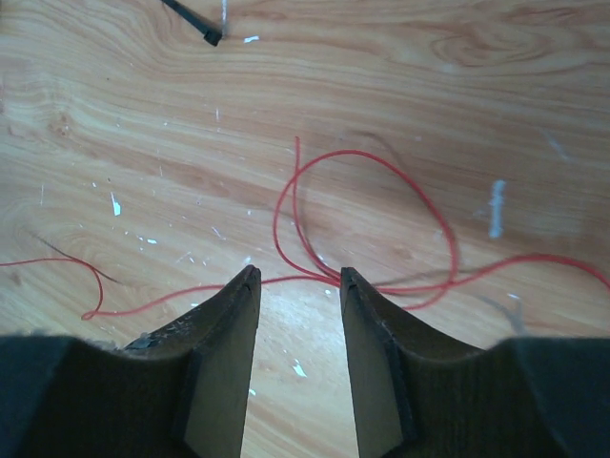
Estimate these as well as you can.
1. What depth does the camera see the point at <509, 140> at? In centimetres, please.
Roughly 16.0 cm.
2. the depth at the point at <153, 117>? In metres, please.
The camera is 0.247 m from the point at <153, 117>.
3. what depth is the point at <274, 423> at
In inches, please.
The camera is 9.6 in from the point at <274, 423>.
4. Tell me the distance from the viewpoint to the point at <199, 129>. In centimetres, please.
The camera is 23.2 cm from the point at <199, 129>.
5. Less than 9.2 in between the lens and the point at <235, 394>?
yes
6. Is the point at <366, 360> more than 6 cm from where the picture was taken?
yes
